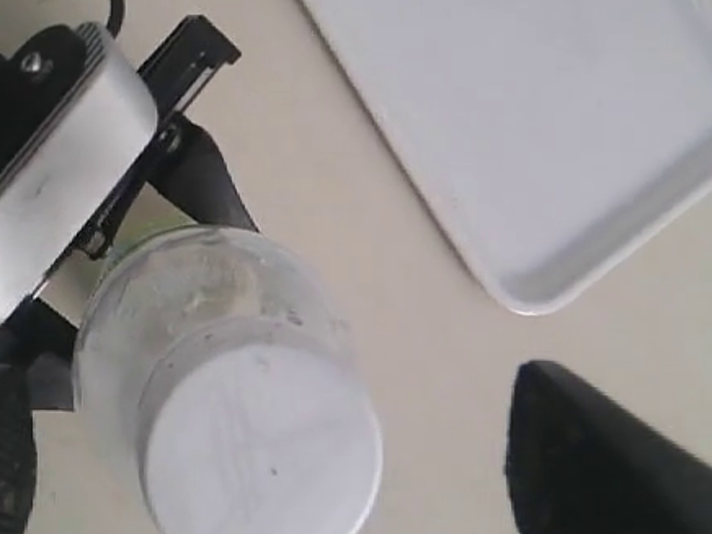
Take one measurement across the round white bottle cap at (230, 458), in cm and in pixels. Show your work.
Real size ≈ 4.1 cm
Edges: (141, 458), (381, 458)
Size in the image = 381 − 141 = 240 px
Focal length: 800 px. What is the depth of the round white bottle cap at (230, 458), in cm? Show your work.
Depth = focal length × real size / size in the image = 800 × 4.1 / 240 = 13.7 cm
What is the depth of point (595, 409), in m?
0.099
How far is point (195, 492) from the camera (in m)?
0.134
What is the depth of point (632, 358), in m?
0.413
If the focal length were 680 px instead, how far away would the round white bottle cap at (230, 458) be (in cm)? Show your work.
Depth = focal length × real size / size in the image = 680 × 4.1 / 240 = 11.6 cm
